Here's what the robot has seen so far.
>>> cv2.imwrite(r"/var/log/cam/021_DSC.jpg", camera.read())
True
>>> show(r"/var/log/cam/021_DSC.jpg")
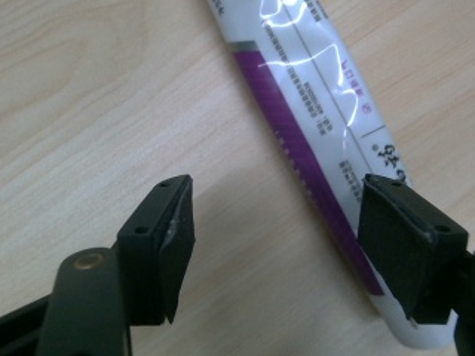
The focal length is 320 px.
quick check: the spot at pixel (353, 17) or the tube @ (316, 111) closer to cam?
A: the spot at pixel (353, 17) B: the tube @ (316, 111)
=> B
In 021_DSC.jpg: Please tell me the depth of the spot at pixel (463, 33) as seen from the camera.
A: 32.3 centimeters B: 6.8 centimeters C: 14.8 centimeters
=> C
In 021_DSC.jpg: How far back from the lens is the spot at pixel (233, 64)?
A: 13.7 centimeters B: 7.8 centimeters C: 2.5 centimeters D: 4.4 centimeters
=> A
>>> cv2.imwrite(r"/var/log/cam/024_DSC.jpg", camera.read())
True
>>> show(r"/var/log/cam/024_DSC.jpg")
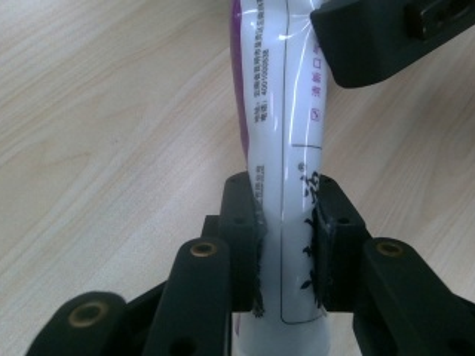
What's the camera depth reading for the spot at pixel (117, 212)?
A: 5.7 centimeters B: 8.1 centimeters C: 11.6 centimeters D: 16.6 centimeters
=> D
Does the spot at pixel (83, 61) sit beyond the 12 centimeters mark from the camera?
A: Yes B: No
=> A
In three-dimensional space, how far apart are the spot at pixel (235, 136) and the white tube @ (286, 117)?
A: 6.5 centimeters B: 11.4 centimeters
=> B
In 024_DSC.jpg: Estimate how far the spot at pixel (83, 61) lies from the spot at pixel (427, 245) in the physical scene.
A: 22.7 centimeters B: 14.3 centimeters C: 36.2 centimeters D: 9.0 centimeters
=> A
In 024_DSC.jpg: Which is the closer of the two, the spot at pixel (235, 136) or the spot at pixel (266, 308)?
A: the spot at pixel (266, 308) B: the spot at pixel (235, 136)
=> A
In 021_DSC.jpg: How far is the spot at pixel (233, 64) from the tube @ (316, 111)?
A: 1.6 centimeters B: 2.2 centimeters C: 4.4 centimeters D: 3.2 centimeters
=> C
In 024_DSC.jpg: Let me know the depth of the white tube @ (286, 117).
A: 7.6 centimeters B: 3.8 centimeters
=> A
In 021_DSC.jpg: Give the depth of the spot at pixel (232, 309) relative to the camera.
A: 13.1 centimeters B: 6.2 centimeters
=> A
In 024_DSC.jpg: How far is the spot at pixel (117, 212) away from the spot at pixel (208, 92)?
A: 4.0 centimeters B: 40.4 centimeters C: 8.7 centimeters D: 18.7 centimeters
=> C
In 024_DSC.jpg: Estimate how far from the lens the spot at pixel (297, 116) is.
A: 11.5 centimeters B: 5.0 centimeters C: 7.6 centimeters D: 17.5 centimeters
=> C
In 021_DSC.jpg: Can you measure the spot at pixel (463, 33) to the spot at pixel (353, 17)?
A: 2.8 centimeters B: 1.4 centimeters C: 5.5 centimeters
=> C
